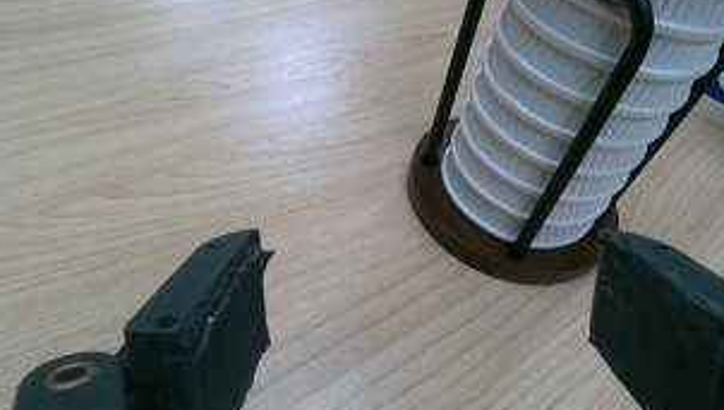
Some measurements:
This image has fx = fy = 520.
<question>is the spot at pixel x=149, y=240 further away than 38 centimeters from cam
(1) Yes
(2) No</question>
<answer>2</answer>
<question>If you measured from the camera, would the spot at pixel x=37, y=147 or the spot at pixel x=34, y=260 be closer?
(1) the spot at pixel x=37, y=147
(2) the spot at pixel x=34, y=260</question>
<answer>2</answer>
<question>Is the spot at pixel x=617, y=252 more remote from the camera than the spot at pixel x=581, y=219?
(1) Yes
(2) No</question>
<answer>2</answer>
<question>Tell me the distance between the camera and the spot at pixel x=451, y=137.
(1) 8 centimeters
(2) 14 centimeters
(3) 44 centimeters
(4) 24 centimeters</question>
<answer>4</answer>
<question>From where this photo was taken, how far away is the spot at pixel x=286, y=171?
(1) 17 centimeters
(2) 26 centimeters</question>
<answer>2</answer>
<question>Tell me the distance between the spot at pixel x=286, y=171 and the spot at pixel x=149, y=240.
(1) 15 centimeters
(2) 7 centimeters
(3) 2 centimeters
(4) 4 centimeters</question>
<answer>2</answer>
